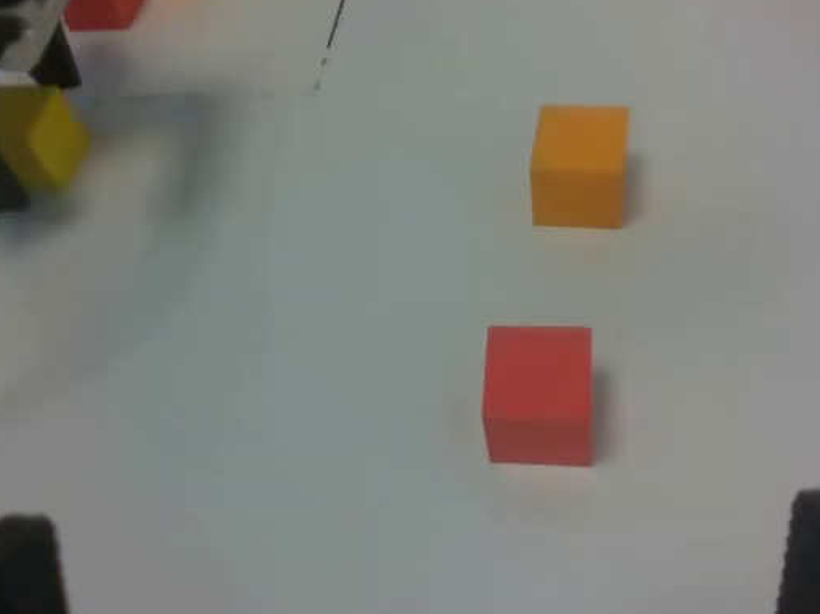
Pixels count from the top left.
estimated depth of the red block near (536,407) (mm):
362
true width of the red block near (536,407) (mm):
39
the orange cube near (579,158) span across (mm):
40
more remote of the yellow block near (41,140) and the orange cube near (579,158):
yellow block
